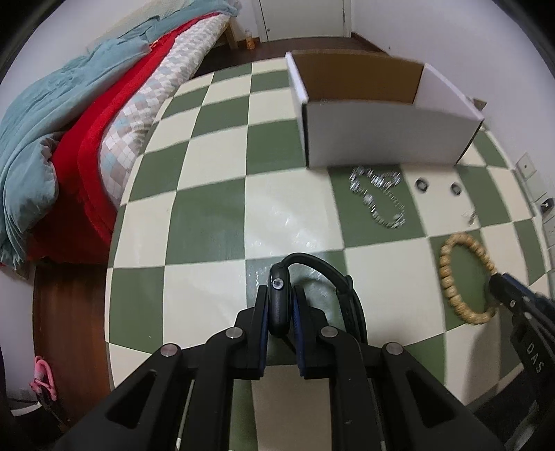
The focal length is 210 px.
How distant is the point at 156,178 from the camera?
205mm

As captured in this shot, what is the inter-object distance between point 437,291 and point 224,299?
0.16 m

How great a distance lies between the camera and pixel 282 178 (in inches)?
7.06

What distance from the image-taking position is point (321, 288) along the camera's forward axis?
0.458ft

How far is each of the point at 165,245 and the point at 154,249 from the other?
0.01m

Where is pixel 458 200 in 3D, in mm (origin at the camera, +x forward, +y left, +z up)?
(149, -173, 34)

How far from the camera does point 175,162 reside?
0.21m

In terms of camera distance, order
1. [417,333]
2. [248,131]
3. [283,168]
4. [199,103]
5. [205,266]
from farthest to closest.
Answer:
[199,103] → [248,131] → [283,168] → [205,266] → [417,333]

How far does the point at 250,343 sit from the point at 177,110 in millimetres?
335

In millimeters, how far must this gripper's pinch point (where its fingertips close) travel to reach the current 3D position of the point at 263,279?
21

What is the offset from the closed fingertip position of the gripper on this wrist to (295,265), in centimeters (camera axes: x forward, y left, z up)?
(1.7, -1.1, 1.3)

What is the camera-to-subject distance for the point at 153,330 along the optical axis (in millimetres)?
140

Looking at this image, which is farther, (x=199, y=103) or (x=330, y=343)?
(x=199, y=103)

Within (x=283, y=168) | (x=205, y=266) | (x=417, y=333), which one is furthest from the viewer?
(x=283, y=168)

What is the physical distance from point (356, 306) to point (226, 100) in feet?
0.96

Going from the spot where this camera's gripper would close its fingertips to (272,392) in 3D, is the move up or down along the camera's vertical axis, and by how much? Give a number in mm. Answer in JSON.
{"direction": "down", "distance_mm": 71}

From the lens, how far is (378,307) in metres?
0.13

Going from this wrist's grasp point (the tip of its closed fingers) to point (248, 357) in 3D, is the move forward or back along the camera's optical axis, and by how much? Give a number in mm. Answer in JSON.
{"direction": "back", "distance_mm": 64}

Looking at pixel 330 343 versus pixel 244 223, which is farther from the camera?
pixel 244 223

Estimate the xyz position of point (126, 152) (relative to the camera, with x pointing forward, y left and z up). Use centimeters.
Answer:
(25.0, 23.8, 12.8)

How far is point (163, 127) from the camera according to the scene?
0.811ft

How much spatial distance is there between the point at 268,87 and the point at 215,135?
0.373 ft

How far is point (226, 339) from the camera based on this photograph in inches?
2.76

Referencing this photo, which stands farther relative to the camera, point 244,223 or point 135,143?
point 135,143

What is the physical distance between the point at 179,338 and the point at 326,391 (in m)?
0.11

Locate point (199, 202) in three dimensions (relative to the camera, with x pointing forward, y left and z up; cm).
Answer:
(18.1, 7.2, 3.0)

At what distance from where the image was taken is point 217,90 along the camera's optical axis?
0.27 metres
